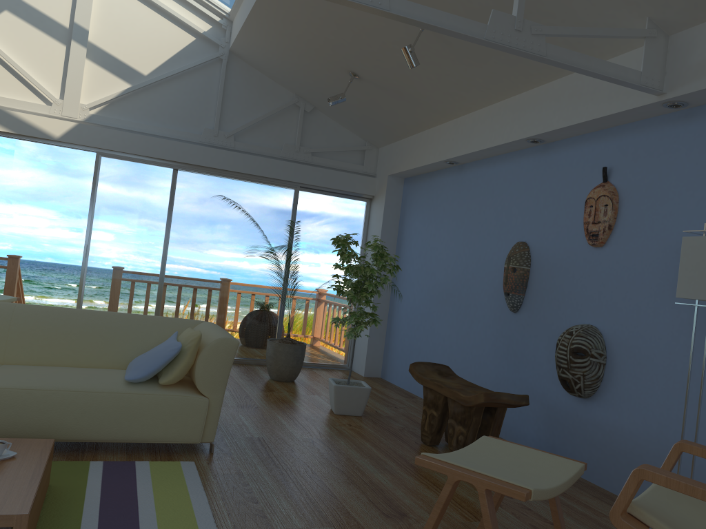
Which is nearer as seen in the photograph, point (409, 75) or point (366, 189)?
point (409, 75)

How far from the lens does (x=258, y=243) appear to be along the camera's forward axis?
6535 millimetres

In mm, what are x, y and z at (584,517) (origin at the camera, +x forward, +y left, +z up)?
(3066, -1160, -1271)

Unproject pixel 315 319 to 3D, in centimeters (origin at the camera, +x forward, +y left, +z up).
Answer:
(684, 42, -61)

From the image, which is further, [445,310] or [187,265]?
[187,265]

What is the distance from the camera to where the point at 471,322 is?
5120mm

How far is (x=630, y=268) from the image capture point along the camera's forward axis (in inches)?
142

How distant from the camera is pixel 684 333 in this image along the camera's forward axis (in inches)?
126

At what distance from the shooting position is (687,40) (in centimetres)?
317

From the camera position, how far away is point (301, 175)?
6.61 m

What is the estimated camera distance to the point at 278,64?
6.11 m

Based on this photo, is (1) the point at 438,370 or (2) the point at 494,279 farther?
(2) the point at 494,279

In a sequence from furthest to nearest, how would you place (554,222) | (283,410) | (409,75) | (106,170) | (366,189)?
1. (366,189)
2. (106,170)
3. (409,75)
4. (283,410)
5. (554,222)

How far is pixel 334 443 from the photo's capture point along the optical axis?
152 inches

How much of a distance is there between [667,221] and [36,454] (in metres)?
3.31

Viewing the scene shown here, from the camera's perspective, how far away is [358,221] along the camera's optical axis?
275 inches

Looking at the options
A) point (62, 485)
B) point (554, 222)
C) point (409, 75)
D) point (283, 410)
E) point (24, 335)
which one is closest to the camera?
point (62, 485)

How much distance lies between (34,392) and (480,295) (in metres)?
3.34

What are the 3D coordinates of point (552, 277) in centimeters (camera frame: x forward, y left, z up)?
(424, -138, -9)

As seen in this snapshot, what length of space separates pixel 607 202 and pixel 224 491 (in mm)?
2771

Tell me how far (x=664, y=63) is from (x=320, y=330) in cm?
451

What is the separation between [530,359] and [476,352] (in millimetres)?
706

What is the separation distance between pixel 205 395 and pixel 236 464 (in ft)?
1.33
